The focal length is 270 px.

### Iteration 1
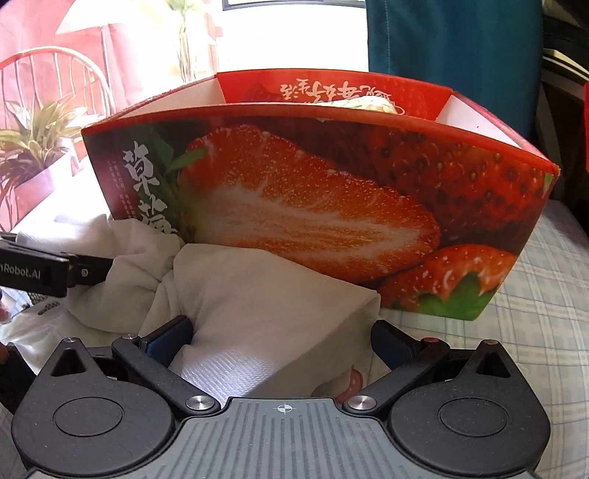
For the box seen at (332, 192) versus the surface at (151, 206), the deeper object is the surface at (151, 206).

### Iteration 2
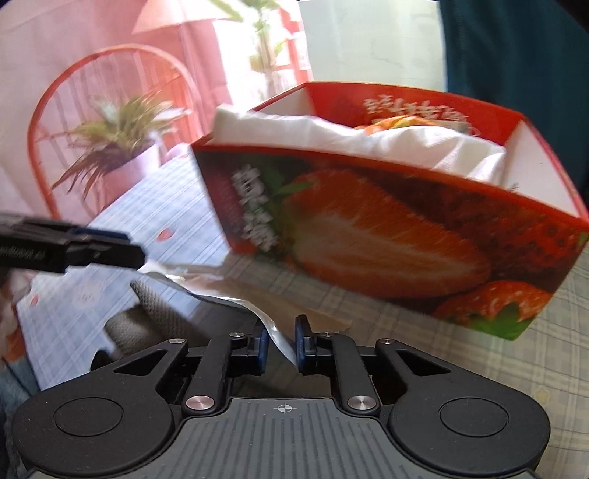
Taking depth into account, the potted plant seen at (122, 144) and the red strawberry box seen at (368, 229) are 52.6 cm apart.
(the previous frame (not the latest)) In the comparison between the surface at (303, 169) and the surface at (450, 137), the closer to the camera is the surface at (450, 137).
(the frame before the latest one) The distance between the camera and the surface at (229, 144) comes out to 12.9 cm.
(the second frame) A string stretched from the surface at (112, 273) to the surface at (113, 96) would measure 36.6 cm.
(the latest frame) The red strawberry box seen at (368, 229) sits 17.7 cm from the camera.
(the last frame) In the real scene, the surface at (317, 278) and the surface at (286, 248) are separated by 4.0 cm, point to point.
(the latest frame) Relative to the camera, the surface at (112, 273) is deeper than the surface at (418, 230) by 16.7 cm.
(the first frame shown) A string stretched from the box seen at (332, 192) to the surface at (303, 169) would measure 1.8 cm.
